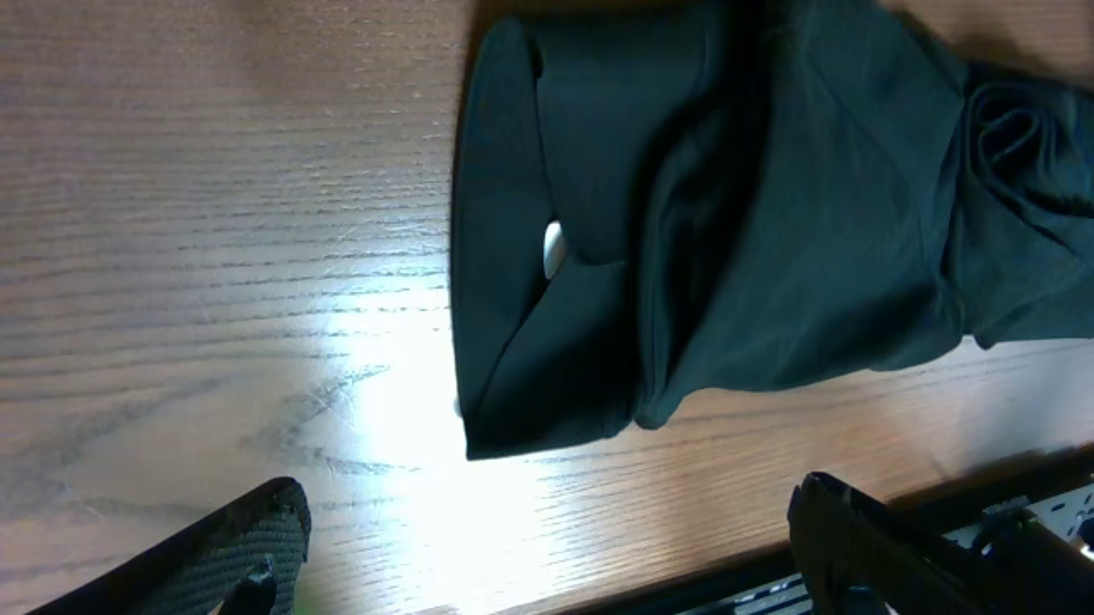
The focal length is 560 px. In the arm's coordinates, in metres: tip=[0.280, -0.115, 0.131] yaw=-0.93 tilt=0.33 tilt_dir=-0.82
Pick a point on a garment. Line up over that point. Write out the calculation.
Garment: at (811, 181)
Going straight down, the gripper lands at: (430, 252)
Error right in the picture: about 0.160 m
Error up in the picture: about 0.023 m
Picture right, in the arm's axes = (cos(yaw), sin(yaw)) = (cos(-0.93), sin(-0.93)) = (0.598, -0.802)
Picture up, in the arm's axes = (-sin(yaw), cos(yaw)) = (0.802, 0.598)
Move = error right * picture right + error up * picture up = 0.160 * (0.598, -0.802) + 0.023 * (0.802, 0.598) = (0.114, -0.115) m
Target = tip + move = (0.280, -0.115) + (0.114, -0.115) = (0.394, -0.230) m
Distance to move = sqrt(0.114^2 + (-0.115)^2) = 0.162 m
Lined up before moving (within 0.02 m)? 0.162 >= 0.02, so no
